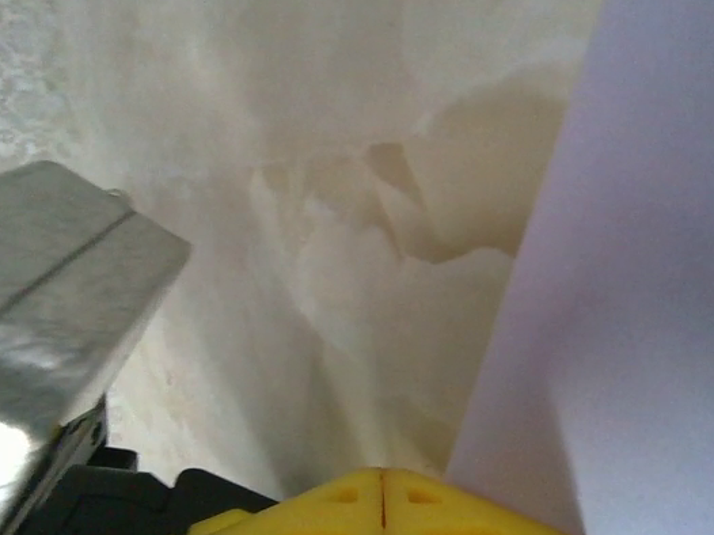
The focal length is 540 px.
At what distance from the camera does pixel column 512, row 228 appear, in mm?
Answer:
78 mm
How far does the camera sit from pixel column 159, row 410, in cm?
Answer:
21.6 cm
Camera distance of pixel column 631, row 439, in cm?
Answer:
6.6 cm
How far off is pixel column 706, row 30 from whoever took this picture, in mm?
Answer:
56 mm
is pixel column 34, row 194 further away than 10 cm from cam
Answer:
nope
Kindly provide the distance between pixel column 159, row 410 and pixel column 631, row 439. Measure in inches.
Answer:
7.6 in
